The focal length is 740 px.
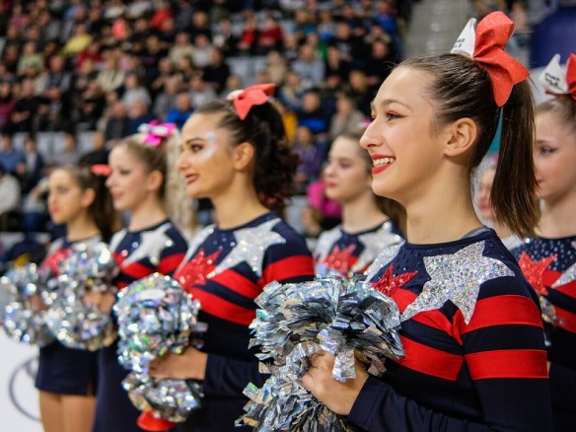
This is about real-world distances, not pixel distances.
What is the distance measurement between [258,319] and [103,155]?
91.3 inches

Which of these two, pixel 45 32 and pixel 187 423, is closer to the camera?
pixel 187 423

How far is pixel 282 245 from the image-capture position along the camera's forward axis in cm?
182

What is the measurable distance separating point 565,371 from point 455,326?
1.84ft

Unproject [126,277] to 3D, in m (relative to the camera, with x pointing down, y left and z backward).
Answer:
(0.21, 0.55, -2.49)

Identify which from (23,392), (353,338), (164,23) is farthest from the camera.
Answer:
(164,23)

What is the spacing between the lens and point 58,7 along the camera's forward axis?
451 inches

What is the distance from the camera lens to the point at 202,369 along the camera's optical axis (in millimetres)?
1725

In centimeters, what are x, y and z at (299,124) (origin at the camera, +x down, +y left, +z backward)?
(-92, -11, -747)

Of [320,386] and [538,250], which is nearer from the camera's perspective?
[320,386]

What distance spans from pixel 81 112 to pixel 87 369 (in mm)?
7252

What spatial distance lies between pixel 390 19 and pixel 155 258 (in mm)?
6721

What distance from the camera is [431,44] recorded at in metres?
9.07

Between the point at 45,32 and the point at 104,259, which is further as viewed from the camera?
the point at 45,32

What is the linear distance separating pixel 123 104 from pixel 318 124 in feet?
8.44

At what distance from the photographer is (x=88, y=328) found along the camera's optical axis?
231 cm

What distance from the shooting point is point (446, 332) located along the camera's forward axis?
1.09 m

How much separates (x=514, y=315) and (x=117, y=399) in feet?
4.98

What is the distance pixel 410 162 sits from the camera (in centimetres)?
120

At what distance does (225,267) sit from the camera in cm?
183

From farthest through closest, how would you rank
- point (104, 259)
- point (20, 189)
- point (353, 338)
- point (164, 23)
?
point (164, 23)
point (20, 189)
point (104, 259)
point (353, 338)

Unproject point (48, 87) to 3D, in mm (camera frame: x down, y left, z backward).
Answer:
(-1752, 3251, -9914)

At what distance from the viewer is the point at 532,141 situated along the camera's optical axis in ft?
4.18
